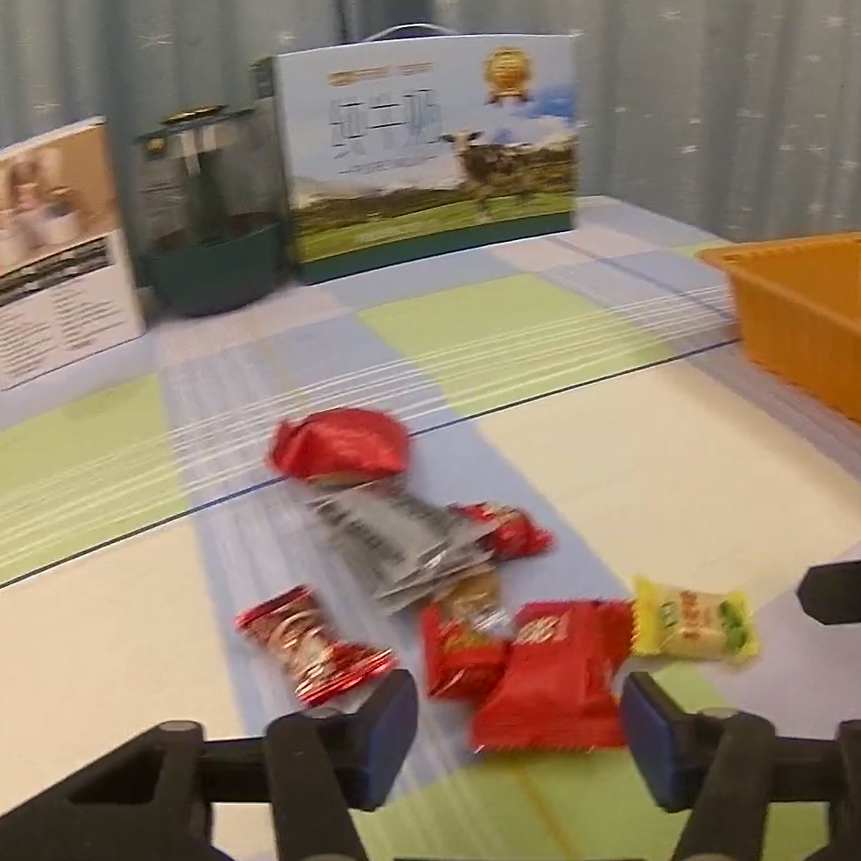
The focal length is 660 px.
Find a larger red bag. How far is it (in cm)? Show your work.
Pixel: (341, 445)
Endpoints: (270, 442), (409, 448)
Size in the image = √((409 − 270)² + (448 − 442)²) = 139 px
Actual size ≈ 6.3 cm
Distance from the camera = focal length × actual size ÷ size in the image = 660 × 6.3 ÷ 139 = 29.9 cm
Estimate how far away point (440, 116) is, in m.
0.473
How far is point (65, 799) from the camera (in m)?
0.063
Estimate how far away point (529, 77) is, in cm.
48.5
